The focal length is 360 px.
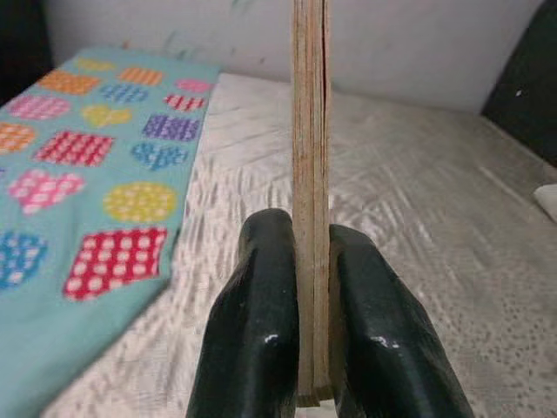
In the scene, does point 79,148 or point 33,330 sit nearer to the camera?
point 33,330

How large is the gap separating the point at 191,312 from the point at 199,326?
2.7cm

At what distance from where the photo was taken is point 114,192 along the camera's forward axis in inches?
26.96

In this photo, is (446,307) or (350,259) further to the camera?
(446,307)

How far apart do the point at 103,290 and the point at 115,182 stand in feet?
0.93

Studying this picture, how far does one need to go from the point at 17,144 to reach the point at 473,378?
95.2 cm

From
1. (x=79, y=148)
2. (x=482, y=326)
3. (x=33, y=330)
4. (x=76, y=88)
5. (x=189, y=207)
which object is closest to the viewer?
(x=33, y=330)

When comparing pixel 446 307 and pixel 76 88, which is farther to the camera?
pixel 76 88

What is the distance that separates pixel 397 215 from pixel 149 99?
0.78m

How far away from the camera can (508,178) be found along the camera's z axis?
114.0 cm

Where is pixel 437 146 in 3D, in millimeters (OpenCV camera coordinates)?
(535, -220, 1229)

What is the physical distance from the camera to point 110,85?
1068mm

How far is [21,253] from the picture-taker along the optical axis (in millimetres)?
530

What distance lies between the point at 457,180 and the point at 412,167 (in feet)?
0.44

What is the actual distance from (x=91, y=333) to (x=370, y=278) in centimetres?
46.8

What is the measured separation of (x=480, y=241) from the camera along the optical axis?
2.609ft

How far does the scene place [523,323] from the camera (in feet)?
2.01

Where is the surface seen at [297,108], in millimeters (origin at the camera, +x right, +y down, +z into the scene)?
(3, -25, 86)

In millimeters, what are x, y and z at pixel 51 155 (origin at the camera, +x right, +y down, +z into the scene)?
(-488, -116, 743)

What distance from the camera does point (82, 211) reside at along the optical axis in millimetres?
628

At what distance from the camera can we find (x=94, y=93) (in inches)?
39.52

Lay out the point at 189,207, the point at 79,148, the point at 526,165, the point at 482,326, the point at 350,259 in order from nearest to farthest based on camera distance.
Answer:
the point at 350,259 → the point at 482,326 → the point at 189,207 → the point at 79,148 → the point at 526,165

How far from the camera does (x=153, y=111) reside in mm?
997
